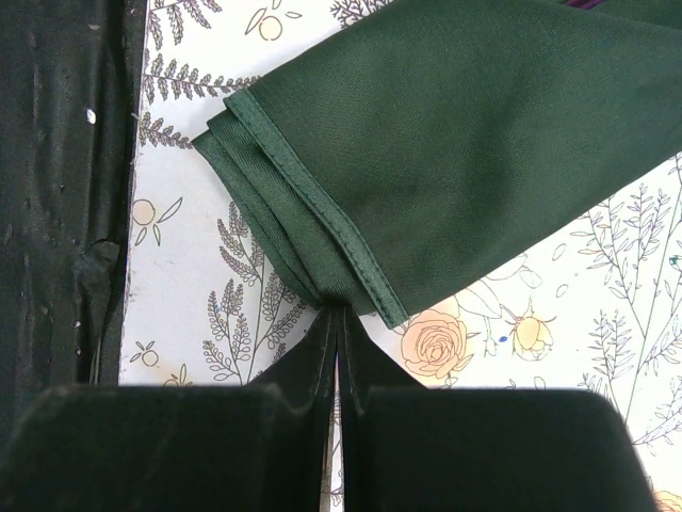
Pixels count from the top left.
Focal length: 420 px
1. The spot at pixel (575,139) — depth?
5.2 inches
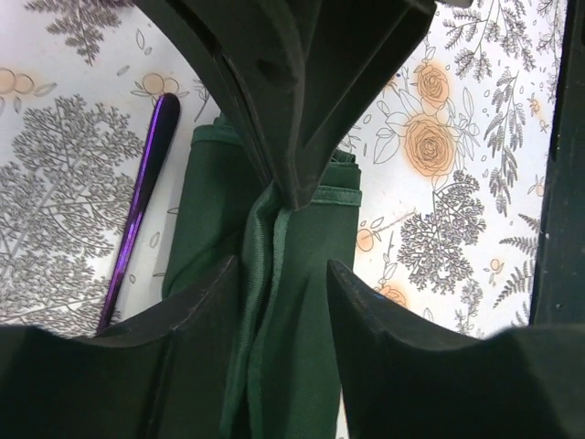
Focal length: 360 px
2. The spot at pixel (561,43) — depth?
11.2 inches
